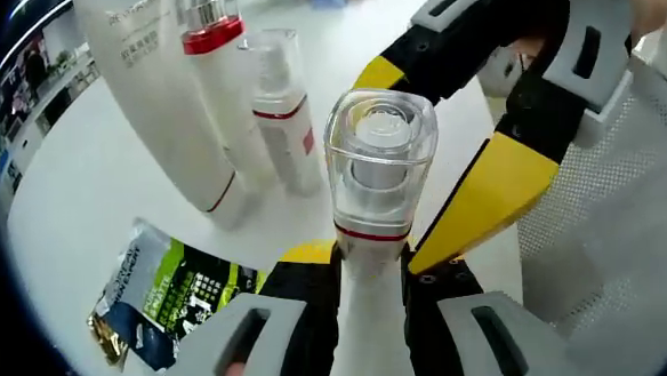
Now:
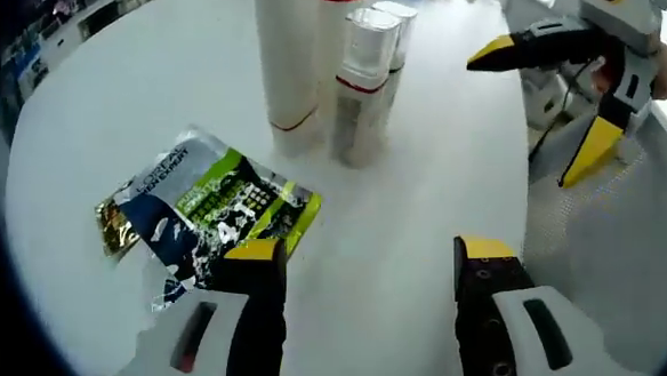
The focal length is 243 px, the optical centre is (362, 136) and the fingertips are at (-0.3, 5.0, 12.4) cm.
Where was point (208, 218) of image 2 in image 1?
[172, 319]
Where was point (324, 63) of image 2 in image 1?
[223, 121]
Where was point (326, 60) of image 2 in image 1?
[223, 116]
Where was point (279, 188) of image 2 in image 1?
[226, 271]
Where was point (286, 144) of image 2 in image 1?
[219, 222]
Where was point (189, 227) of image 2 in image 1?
[160, 330]
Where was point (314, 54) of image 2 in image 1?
[206, 118]
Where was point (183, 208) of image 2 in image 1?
[149, 312]
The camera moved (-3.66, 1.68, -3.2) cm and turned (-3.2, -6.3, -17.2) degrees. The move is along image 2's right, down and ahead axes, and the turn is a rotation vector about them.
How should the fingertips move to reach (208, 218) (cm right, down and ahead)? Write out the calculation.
In image 1: (172, 319)
Lens distortion: too large to triangulate
Depth by eye ≈ 14.1 cm
Right of the camera ≈ -11.1 cm
Down from the camera ≈ 5.9 cm
From the fingertips = (right, down, depth) - fingertips = (-11.1, 5.9, 14.1) - (-0.3, 5.0, 12.4) = (-10.8, 0.9, 1.7) cm
Would closing now pinch that exact spot? no
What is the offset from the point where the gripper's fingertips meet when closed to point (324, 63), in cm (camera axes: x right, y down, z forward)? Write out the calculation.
In image 1: (223, 121)
Lens distortion: too large to triangulate
Depth by eye ≈ 17.5 cm
Right of the camera ≈ -2.8 cm
Down from the camera ≈ -5.5 cm
From the fingertips = (right, down, depth) - fingertips = (-2.8, -5.5, 17.5) - (-0.3, 5.0, 12.4) = (-2.5, -10.5, 5.1) cm
Would closing now pinch that exact spot? no
